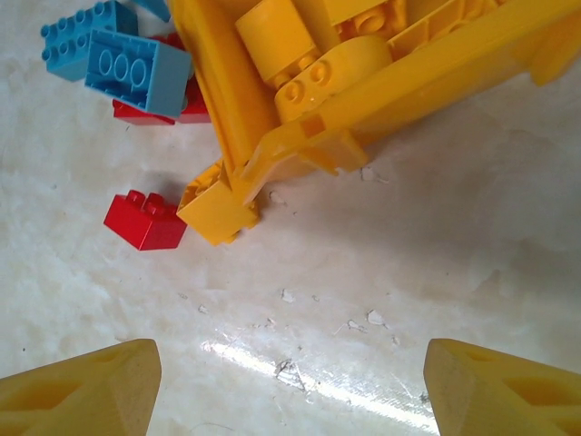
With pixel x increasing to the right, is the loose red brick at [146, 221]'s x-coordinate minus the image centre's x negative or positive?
negative
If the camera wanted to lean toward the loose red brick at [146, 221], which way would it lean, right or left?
left
